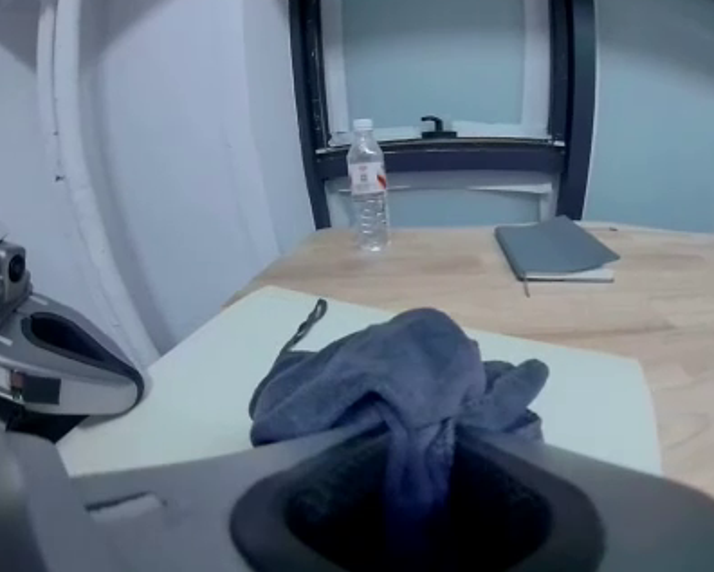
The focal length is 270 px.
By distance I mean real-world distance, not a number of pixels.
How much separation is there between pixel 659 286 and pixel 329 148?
99.6 centimetres

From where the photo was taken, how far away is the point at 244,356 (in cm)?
19.2

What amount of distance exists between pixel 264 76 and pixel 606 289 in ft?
3.121

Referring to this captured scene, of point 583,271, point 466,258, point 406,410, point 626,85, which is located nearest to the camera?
point 406,410

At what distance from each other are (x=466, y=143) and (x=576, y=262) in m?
0.659

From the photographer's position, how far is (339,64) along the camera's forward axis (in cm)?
83.5

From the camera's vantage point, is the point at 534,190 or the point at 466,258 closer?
the point at 466,258

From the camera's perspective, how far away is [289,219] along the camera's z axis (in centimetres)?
88.6

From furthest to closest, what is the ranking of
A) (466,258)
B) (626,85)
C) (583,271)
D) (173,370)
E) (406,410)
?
1. (626,85)
2. (466,258)
3. (583,271)
4. (173,370)
5. (406,410)

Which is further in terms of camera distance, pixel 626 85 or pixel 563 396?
pixel 626 85

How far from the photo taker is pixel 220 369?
18.5 centimetres

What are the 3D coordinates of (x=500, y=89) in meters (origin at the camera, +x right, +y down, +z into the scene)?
(0.448, -0.679, 0.719)

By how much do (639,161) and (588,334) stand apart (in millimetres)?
1014

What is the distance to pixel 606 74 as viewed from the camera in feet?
1.751

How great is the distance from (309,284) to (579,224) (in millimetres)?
639

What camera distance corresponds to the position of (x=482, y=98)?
754 mm

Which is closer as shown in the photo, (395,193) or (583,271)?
(583,271)

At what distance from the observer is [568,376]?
115 mm

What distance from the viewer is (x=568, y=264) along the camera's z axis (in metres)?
0.307

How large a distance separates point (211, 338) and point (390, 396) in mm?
181

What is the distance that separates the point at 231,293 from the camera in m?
0.991

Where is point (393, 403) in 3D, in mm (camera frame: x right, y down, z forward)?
(13, 44, 97)

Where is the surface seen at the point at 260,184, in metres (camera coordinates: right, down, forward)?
(-0.275, -0.278, 0.747)
